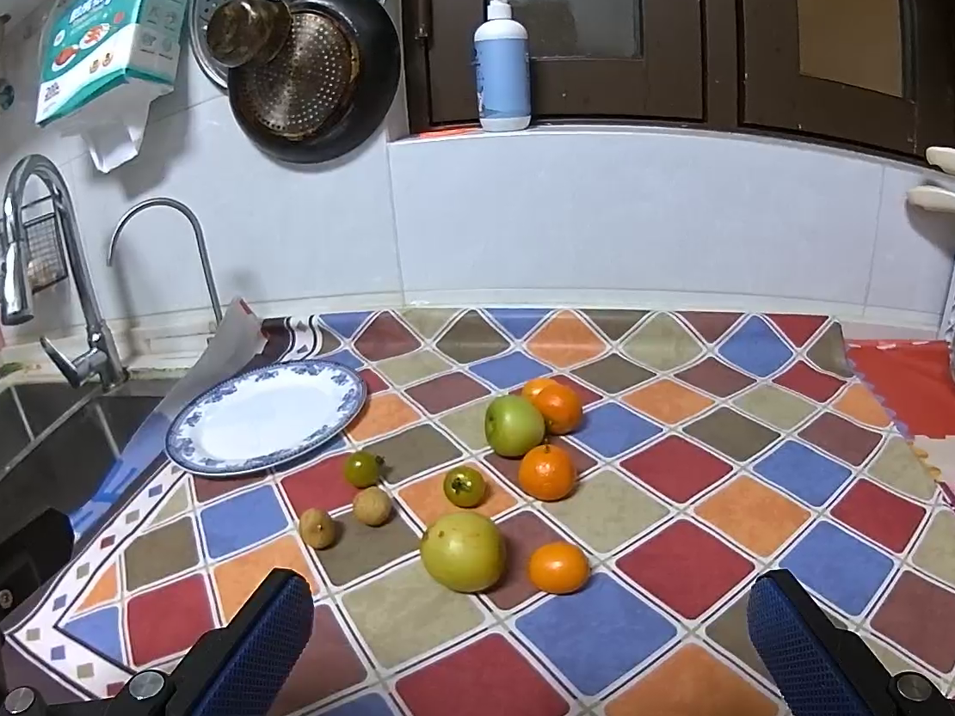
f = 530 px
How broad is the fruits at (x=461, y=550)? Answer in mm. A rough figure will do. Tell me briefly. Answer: I'd estimate 51mm.
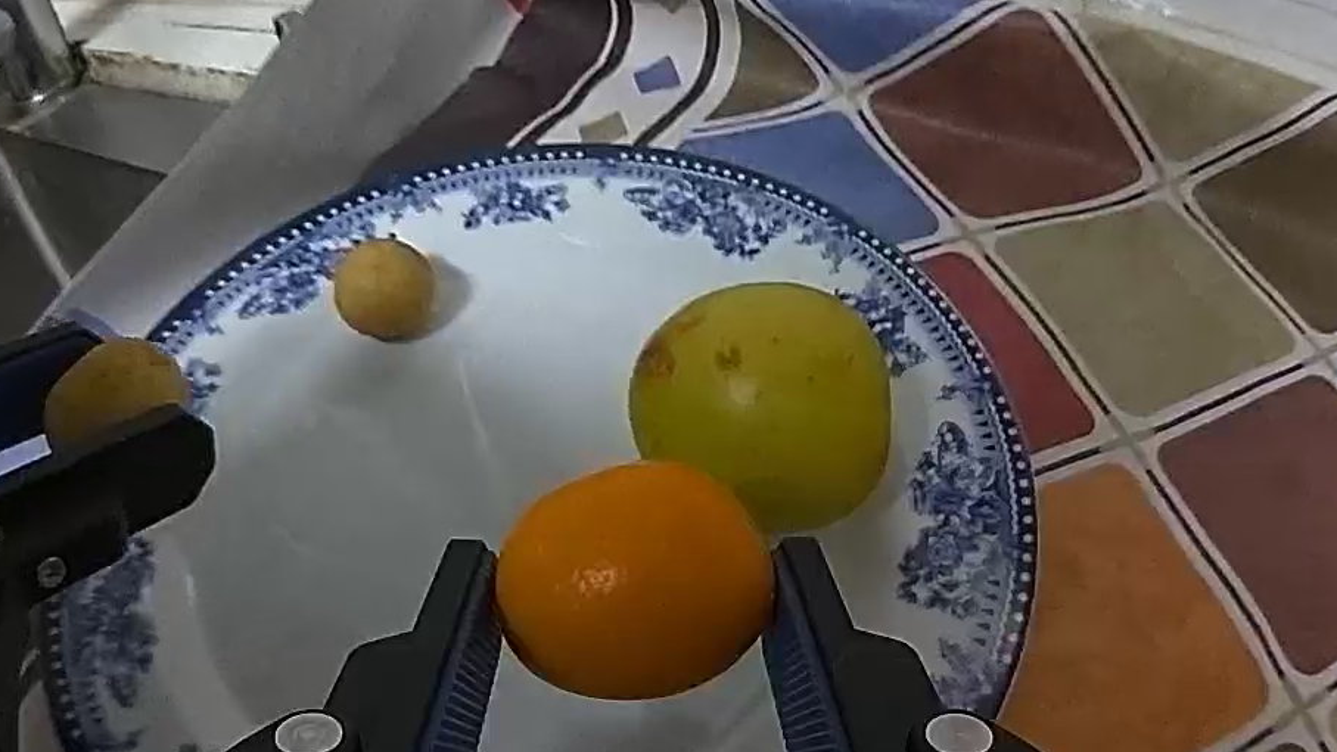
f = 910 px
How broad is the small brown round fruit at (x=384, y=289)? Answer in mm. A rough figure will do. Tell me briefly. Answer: I'd estimate 27mm.
